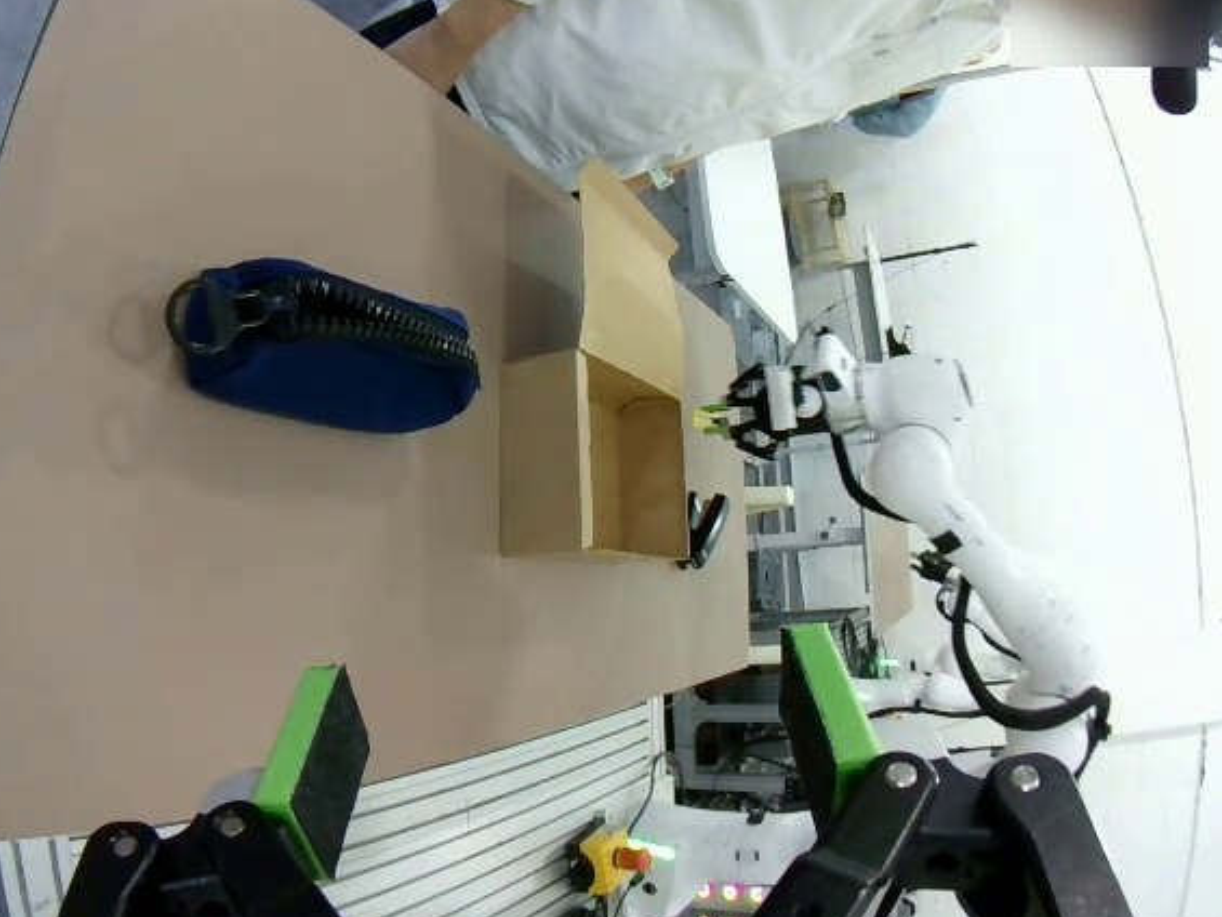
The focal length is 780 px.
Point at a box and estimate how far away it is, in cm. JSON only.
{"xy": [585, 412], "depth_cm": 68.9}
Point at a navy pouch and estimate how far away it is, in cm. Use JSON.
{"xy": [290, 340], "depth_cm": 41.6}
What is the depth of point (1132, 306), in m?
3.483
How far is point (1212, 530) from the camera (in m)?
3.092
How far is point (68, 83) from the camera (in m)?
0.369
